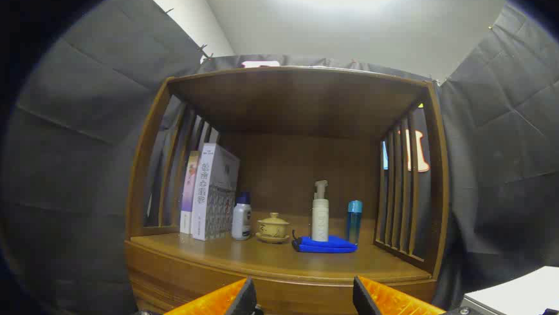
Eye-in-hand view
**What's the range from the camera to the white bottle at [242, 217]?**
495 mm.

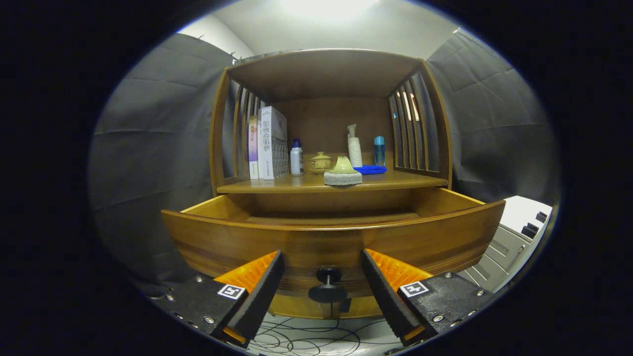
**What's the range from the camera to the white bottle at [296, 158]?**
516 mm.

